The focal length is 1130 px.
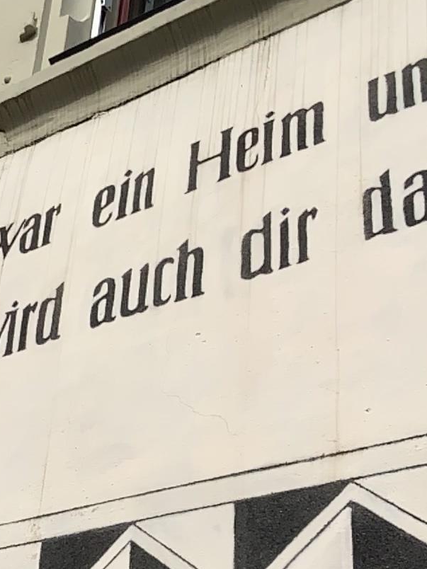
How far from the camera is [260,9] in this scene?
2.51m

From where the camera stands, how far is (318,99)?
2.27m

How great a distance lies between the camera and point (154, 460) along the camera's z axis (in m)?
2.00

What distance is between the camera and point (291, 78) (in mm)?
2352

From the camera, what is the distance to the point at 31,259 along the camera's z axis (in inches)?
97.8

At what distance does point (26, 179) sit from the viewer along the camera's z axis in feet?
8.73

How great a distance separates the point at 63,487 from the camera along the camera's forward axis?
6.78ft

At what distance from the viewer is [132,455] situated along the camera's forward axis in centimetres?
203

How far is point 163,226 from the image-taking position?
2310mm
